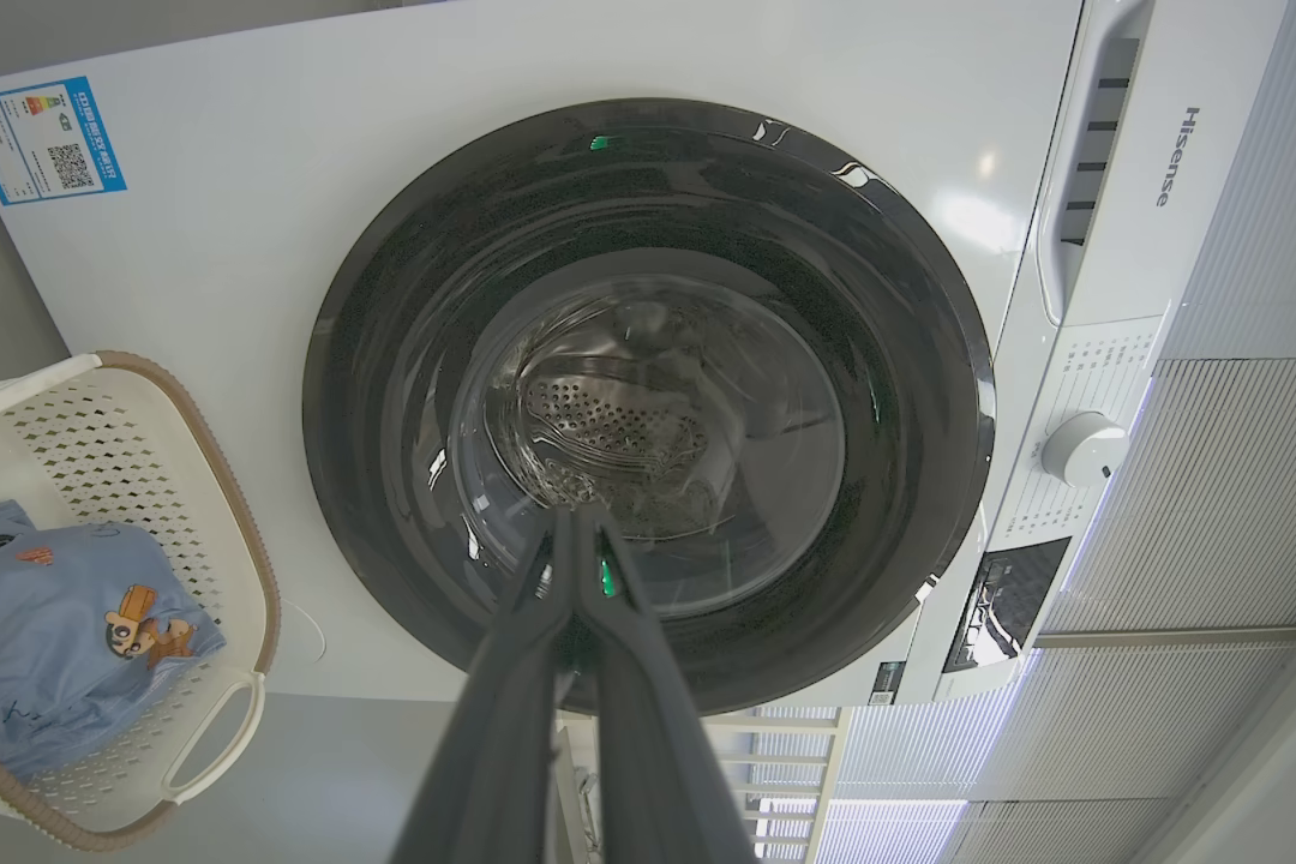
Find the true width of the white dial @ (1083, 448).
A: 1.0 inches
B: 1.9 inches
B
Judging from the image, how far is the white dial @ (1083, 448) from the detergent drawer @ (1097, 156)?
A: 15.8 inches
B: 7.5 inches
B
The white dial @ (1083, 448) is how far from the camera?
A: 24.8 inches
B: 15.3 inches
B
